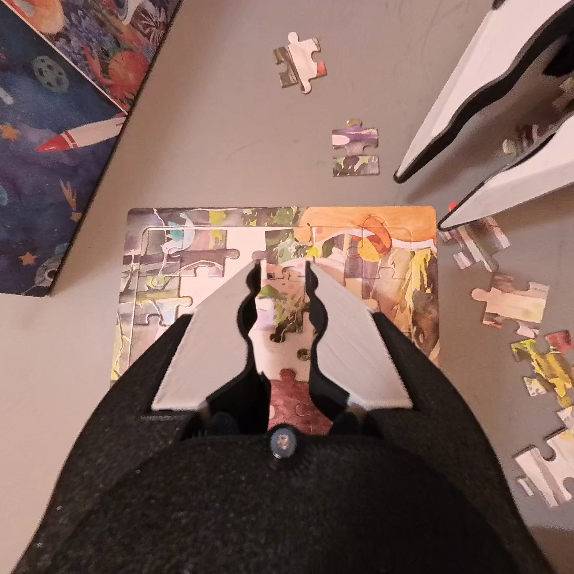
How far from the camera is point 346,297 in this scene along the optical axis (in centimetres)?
10.3

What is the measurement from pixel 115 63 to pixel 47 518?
0.809 ft

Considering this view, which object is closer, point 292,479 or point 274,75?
point 292,479

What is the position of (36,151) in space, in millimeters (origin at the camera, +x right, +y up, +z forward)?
(-154, 83, 148)

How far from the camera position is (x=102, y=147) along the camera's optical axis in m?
0.18

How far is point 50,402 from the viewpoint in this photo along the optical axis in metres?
0.17

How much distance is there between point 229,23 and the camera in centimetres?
18.7

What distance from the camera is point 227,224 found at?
0.17 m

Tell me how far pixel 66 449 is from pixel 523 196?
0.29 m

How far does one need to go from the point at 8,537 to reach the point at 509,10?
1.278ft

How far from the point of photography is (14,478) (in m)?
0.17

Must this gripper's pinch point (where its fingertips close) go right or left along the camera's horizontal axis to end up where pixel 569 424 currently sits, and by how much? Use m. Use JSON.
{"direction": "right", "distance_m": 0.163}

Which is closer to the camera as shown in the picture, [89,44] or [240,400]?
[240,400]

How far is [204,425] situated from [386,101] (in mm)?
218

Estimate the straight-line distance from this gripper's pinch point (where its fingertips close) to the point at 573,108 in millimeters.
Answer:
212

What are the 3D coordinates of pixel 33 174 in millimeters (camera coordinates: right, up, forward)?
(-158, 70, 150)

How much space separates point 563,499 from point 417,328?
0.12 m

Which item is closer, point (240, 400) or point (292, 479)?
point (292, 479)

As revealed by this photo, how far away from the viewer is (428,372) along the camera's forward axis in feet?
0.23

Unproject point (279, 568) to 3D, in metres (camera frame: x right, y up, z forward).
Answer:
(-0.001, -0.043, 0.037)

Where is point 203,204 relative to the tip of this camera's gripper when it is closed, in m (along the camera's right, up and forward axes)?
(-0.061, 0.046, 0.022)

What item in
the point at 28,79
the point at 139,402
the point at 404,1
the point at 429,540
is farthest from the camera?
the point at 404,1

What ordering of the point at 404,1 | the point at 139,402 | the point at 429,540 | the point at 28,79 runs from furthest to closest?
the point at 404,1
the point at 28,79
the point at 139,402
the point at 429,540

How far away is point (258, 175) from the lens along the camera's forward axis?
17.3 cm

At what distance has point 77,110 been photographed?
0.16 m

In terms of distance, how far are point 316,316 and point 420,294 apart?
3.41 inches

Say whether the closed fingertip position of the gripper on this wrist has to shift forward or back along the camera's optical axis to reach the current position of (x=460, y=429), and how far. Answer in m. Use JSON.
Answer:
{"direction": "back", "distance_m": 0.095}
